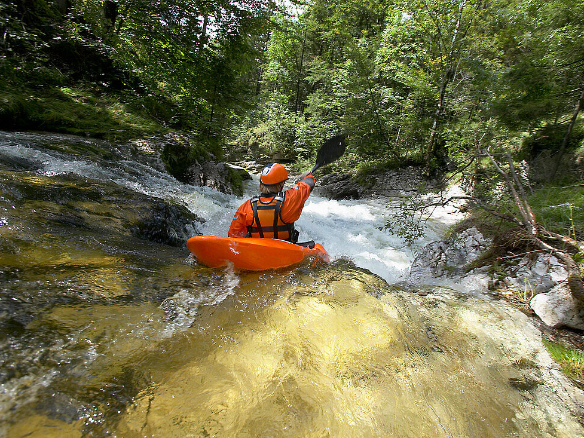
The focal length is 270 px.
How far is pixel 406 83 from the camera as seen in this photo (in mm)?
8509

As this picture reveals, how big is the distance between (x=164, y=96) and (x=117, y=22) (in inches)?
75.3

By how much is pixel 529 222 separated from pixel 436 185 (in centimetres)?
709

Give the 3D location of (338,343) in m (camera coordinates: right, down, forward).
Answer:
(0.25, 0.67, 1.41)

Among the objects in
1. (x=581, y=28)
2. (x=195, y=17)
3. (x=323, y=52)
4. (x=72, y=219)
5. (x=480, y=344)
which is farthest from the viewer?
(x=323, y=52)

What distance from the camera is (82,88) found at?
6205 mm

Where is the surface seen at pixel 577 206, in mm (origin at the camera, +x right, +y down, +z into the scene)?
(2896, -127, 2551)

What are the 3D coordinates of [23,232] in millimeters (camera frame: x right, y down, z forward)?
(-1703, 88, 1809)

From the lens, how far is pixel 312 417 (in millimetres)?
1057

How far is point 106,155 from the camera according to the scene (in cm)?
444

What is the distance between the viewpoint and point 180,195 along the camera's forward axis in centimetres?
450

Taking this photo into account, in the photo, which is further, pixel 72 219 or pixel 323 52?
pixel 323 52

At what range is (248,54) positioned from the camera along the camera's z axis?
6.97 m

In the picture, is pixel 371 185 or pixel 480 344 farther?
pixel 371 185

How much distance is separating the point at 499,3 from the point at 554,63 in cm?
332

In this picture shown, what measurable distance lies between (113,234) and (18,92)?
4587 millimetres

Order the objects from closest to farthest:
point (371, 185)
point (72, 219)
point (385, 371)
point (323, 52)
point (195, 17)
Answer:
1. point (385, 371)
2. point (72, 219)
3. point (195, 17)
4. point (371, 185)
5. point (323, 52)

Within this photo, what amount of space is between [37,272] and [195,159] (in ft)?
14.8

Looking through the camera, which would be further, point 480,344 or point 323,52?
point 323,52

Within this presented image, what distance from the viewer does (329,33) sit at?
12.7 meters

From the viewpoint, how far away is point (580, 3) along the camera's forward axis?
3.23 meters

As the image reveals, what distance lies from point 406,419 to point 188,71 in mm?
7274

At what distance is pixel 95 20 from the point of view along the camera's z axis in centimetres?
592
